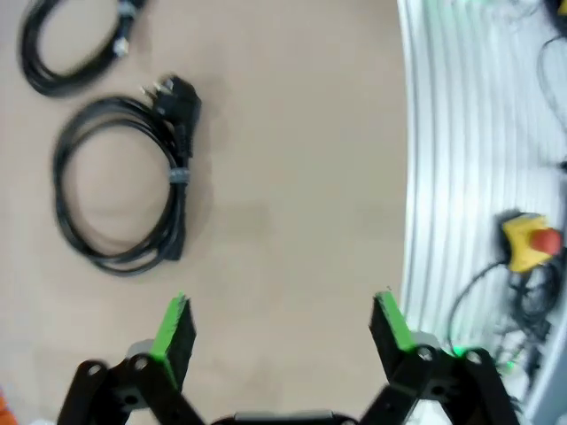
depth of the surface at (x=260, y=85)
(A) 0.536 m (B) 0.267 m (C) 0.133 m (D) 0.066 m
(B)

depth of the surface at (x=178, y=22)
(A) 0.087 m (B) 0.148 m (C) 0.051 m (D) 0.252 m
(D)

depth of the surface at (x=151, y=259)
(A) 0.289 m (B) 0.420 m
(A)

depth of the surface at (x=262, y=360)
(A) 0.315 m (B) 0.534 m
(A)

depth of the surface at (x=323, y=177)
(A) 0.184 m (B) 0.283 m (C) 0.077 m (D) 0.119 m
(B)

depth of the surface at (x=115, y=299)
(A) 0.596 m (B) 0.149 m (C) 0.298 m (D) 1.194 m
(C)

